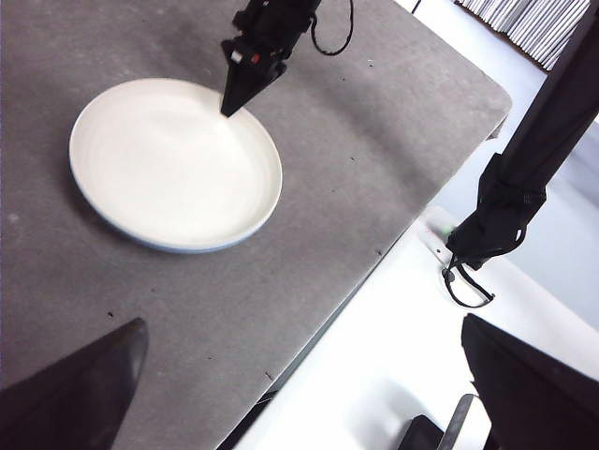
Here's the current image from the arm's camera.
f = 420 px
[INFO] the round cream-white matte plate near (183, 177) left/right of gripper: Left.
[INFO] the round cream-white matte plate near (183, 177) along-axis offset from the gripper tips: 37.1 cm.
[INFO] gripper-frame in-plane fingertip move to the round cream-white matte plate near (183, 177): 14.2 cm left / 4.8 cm down.
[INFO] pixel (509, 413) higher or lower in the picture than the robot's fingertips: Lower.
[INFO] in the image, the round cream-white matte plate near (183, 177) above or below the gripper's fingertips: Above.
